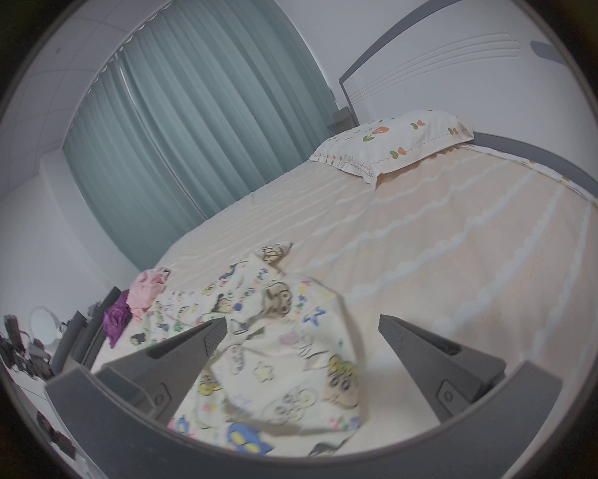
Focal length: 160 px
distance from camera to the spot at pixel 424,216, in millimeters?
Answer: 199
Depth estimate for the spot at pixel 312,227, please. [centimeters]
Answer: 32.8
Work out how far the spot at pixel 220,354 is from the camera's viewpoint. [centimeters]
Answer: 17.3
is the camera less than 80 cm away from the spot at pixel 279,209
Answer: yes
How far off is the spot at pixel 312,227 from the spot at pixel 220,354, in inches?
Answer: 10.7
